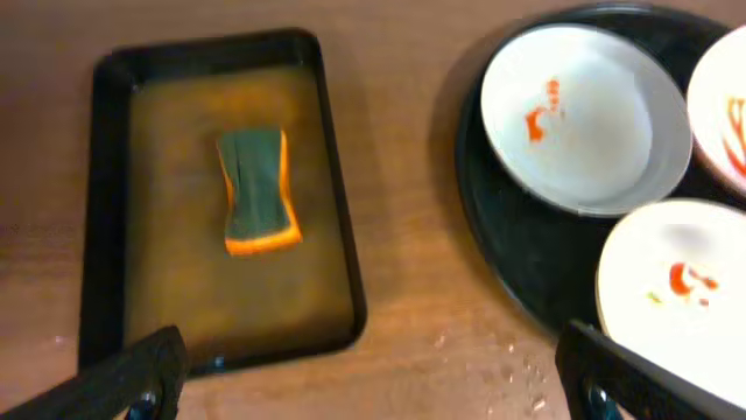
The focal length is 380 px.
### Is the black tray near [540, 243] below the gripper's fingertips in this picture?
No.

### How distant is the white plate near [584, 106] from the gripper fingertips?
The gap is 352 mm.

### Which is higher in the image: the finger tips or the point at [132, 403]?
The finger tips are higher in the image.

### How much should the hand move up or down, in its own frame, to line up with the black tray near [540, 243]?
Shift 89 mm down.

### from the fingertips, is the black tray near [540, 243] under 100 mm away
No

